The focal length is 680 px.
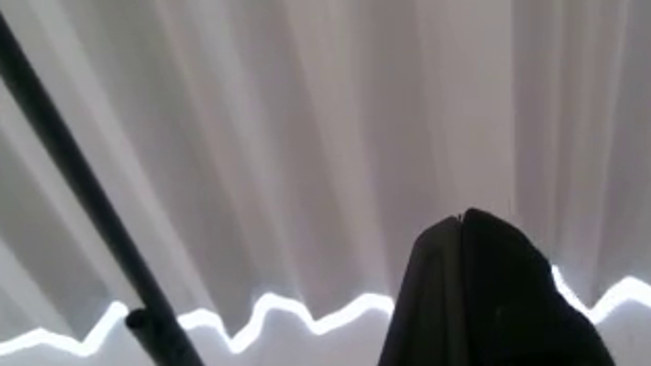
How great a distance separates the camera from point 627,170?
1.184 meters

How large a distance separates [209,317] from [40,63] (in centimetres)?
64.3

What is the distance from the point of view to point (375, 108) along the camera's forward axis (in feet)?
3.711

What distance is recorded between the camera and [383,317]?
1424mm

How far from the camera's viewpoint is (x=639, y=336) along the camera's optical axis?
1.295m

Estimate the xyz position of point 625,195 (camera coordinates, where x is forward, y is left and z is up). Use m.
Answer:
(1.223, -0.565, -0.022)

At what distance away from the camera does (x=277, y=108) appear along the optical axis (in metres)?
1.142

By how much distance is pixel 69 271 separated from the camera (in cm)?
146.7

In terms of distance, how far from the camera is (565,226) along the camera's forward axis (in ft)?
4.234

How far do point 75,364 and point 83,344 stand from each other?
1.99 inches

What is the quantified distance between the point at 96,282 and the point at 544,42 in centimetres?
104.7

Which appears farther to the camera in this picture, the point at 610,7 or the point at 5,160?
the point at 5,160

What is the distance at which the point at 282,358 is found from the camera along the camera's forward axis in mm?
1416

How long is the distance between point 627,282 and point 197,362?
40.25 inches

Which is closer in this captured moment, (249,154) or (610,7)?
(610,7)

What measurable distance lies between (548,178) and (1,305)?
118.4 centimetres

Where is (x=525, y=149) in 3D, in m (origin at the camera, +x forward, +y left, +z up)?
(1.169, -0.353, 0.057)

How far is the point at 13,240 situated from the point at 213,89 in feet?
1.832

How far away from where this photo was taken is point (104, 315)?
61.49 inches

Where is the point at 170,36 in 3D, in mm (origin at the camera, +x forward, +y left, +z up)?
(1061, 225, 213)

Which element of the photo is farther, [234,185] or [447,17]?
[234,185]
